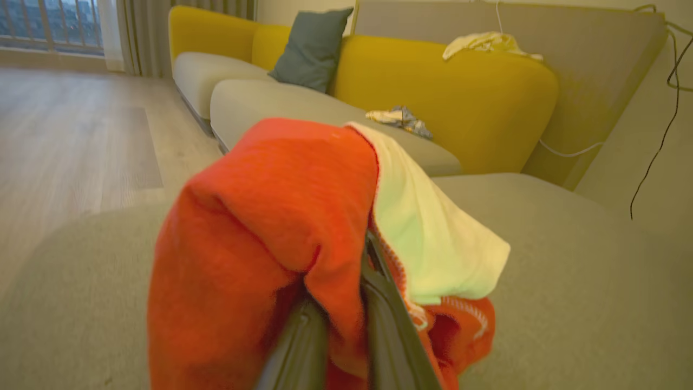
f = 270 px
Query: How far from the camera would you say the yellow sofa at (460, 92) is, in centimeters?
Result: 93.9 centimeters
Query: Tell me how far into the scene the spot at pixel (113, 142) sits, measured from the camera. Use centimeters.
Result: 124.2 centimeters
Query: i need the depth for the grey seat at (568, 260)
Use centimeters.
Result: 34.4 centimeters
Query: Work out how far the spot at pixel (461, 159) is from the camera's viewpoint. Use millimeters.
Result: 943 millimeters
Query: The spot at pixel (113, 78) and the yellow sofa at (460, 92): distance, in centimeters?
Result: 301.0 centimeters
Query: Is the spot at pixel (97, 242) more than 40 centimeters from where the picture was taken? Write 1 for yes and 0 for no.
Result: 0
